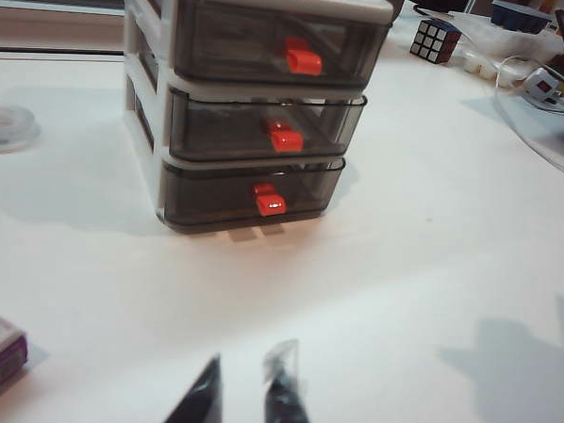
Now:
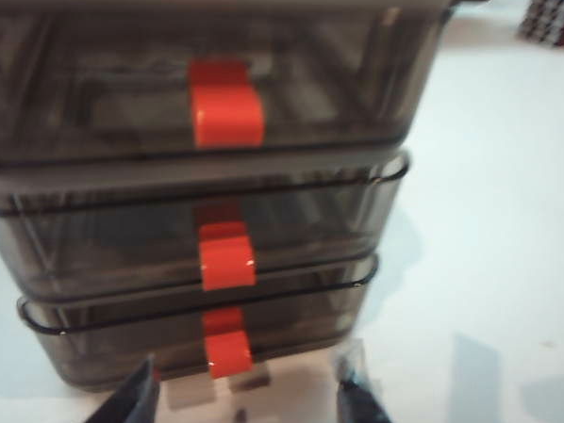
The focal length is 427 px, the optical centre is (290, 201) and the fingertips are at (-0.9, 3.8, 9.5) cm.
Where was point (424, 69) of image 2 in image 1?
[376, 53]
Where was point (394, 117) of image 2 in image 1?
[361, 75]
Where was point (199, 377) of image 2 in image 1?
[244, 229]
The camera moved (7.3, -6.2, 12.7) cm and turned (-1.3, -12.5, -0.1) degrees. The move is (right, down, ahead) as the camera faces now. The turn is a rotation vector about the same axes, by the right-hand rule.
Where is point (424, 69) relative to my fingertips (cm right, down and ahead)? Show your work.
Match in image 1: (376, 53)
Lens distortion: small
Corrected for the turn = (376, 53) rotated by (1.3, 12.5, 0.1) degrees = (481, 31)
Disparity in x = 481 - 424 = 57 px
Pixels from centre = 481 - 290 = 191 px
Depth = (focal length * move right - pixels from centre * move ahead) / disparity = (427 * 7.3 - 191 * 12.7) / 57 = (3117.1 - 2425.7) / 57 = 691.4 / 57 = 12.1 cm
Right of the camera = (x - centre x) * depth / focal length = (424 - 290) * 12.1 / 427 = 3.8 cm
Down from the camera = (y - centre y) * depth / focal length = (69 - 201) * 12.1 / 427 = -3.7 cm
From the fingertips = (right, down, depth) - fingertips = (3.8, -3.7, 12.1) - (-0.9, 3.8, 9.5) = (4.7, -7.5, 2.6) cm
Would the fingertips close on that exact spot? no
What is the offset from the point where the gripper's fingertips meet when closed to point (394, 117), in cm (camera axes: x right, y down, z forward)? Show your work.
Match in image 1: (361, 75)
Lens distortion: small
Corrected for the turn = (361, 75) rotated by (1.3, 12.5, 0.1) degrees = (463, 56)
Disparity in x = 463 - 394 = 69 px
Pixels from centre = 463 - 290 = 173 px
Depth = (focal length * move right - pixels from centre * move ahead) / disparity = (427 * 7.3 - 173 * 12.7) / 69 = (3117.1 - 2197.1) / 69 = 920 / 69 = 13.3 cm
Right of the camera = (x - centre x) * depth / focal length = (394 - 290) * 13.3 / 427 = 3.2 cm
Down from the camera = (y - centre y) * depth / focal length = (117 - 201) * 13.3 / 427 = -2.6 cm
From the fingertips = (right, down, depth) - fingertips = (3.2, -2.6, 13.3) - (-0.9, 3.8, 9.5) = (4.1, -6.4, 3.8) cm
Would the fingertips close on that exact spot? no
